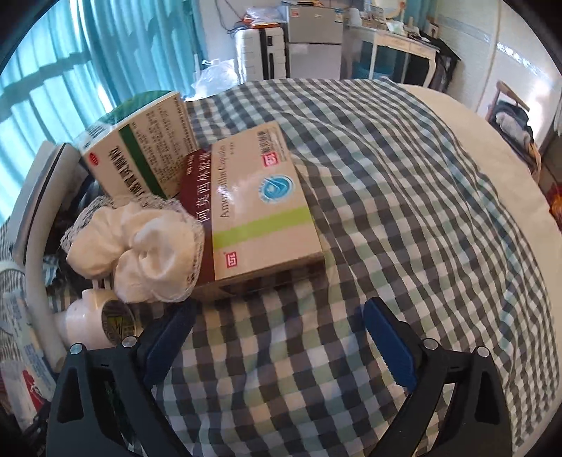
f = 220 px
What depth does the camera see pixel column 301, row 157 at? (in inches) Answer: Roughly 6.6 inches
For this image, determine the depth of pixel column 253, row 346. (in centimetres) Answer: Roughly 10.1 centimetres
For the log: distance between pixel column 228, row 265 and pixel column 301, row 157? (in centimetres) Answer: Roughly 11.3 centimetres
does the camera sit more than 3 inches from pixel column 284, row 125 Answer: Yes
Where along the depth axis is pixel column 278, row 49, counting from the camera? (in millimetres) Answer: Roughly 969 millimetres
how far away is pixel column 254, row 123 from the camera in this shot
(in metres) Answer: Roughly 0.194 metres
